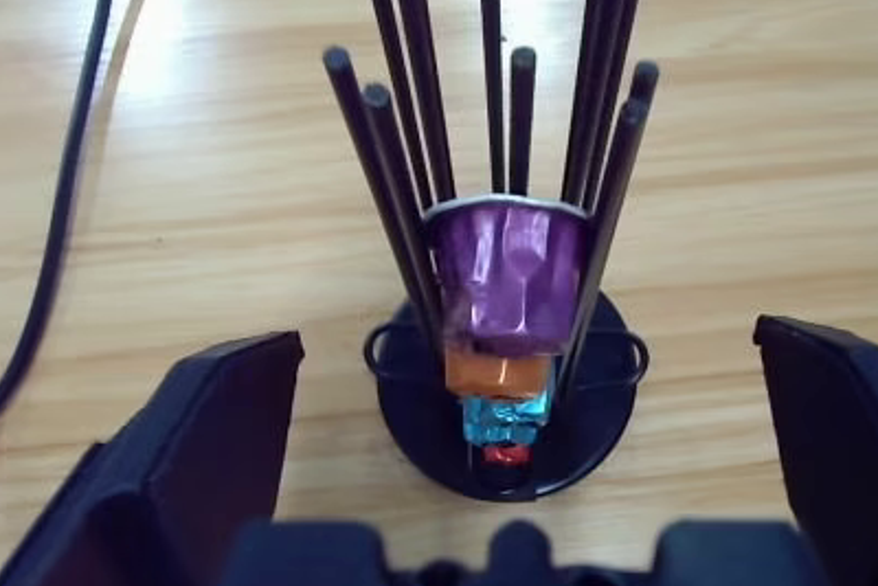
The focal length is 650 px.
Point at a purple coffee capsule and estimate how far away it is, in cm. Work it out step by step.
Pixel: (510, 251)
Edge pixels: (440, 276), (580, 276)
Size in the image = 580 - 440 = 140 px
Real size ≈ 2.6 cm
Distance from the camera = focal length · real size / size in the image = 650 · 2.6 / 140 = 12.1 cm
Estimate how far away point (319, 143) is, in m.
0.318
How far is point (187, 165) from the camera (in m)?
0.313
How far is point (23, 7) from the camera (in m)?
0.339
